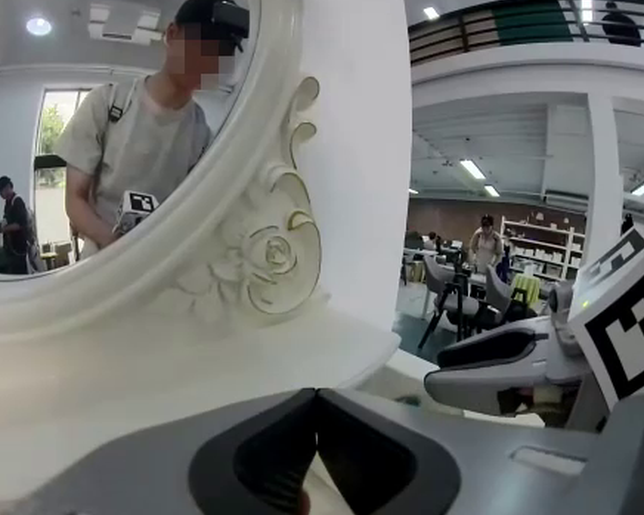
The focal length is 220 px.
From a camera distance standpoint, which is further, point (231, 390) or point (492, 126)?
point (492, 126)

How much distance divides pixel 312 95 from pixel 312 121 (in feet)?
0.116

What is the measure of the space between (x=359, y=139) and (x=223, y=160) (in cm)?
25.1

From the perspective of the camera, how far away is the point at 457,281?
1.815 m

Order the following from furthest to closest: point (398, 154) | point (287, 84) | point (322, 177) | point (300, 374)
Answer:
point (398, 154)
point (322, 177)
point (287, 84)
point (300, 374)

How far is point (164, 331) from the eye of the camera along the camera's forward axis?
0.185 m

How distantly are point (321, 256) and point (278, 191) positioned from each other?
106 mm

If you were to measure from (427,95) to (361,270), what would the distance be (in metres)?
2.756

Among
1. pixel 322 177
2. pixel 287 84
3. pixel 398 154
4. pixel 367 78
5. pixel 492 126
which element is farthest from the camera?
pixel 492 126

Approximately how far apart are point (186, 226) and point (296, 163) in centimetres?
14.9

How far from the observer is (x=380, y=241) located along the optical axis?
0.465 metres

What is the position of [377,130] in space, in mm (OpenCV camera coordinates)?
(107, -246, 401)

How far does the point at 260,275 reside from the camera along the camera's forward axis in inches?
9.30

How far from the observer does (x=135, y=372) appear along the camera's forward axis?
0.161m

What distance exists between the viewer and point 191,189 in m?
0.179

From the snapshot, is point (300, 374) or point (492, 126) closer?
point (300, 374)

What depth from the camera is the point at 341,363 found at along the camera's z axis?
0.680ft

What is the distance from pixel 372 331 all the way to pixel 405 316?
265.4 centimetres

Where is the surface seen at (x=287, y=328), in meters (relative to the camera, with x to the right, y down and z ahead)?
(-0.046, 0.093, 0.280)

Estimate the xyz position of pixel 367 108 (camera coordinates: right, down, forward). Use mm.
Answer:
(82, -270, 367)

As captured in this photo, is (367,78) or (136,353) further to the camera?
(367,78)

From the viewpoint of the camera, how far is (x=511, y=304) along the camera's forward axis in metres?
1.264

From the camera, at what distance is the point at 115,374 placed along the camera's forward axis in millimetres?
147
